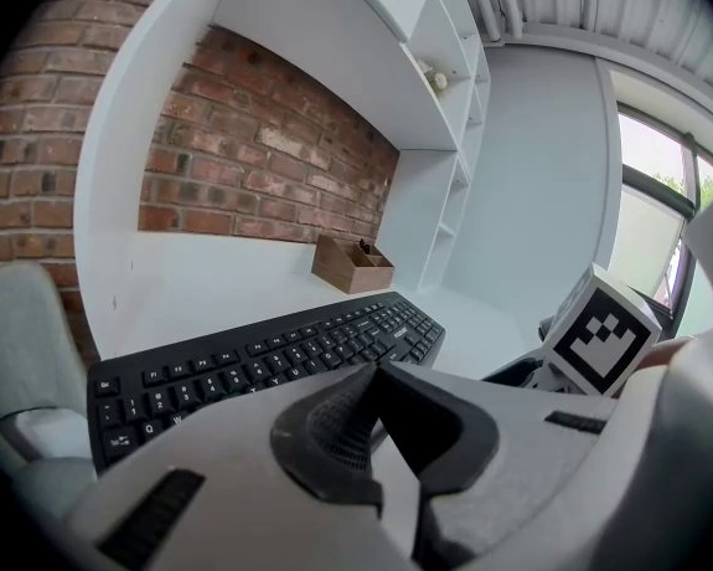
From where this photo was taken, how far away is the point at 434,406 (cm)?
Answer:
6.5 centimetres.
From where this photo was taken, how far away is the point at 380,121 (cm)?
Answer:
45.2 centimetres.
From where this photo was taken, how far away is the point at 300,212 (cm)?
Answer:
53.4 centimetres.
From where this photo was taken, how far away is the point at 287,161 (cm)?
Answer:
43.5 centimetres.
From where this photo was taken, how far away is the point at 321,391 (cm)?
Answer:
8.0 centimetres.
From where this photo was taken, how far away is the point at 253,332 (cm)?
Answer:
16.8 centimetres.
